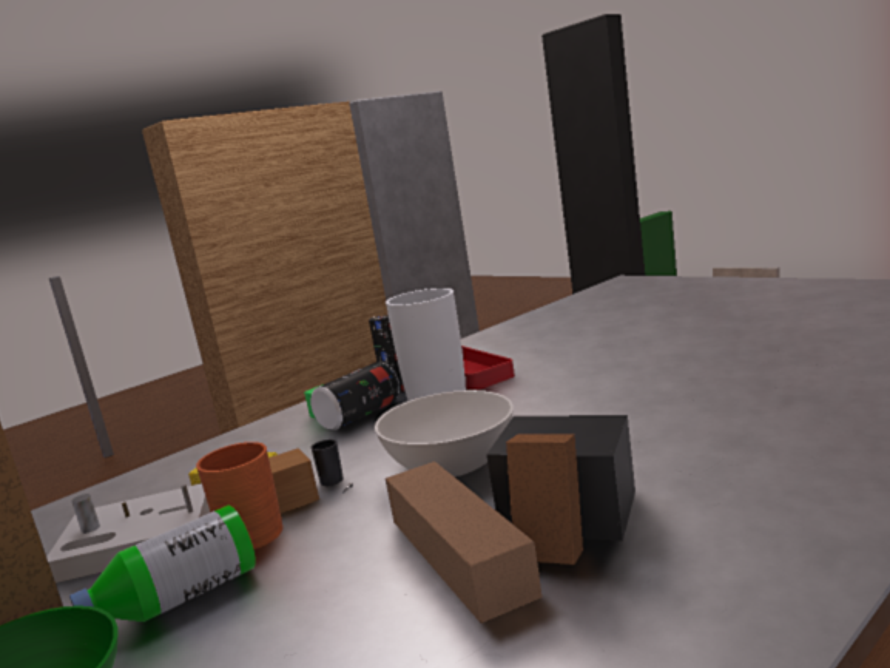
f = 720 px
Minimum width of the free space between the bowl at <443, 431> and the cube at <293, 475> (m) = 0.078
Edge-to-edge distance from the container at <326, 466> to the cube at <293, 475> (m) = 0.012
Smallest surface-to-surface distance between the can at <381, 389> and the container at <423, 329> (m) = 0.009
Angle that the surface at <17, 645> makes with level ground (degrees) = 61
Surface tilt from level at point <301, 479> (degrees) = 90
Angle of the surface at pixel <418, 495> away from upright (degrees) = 90
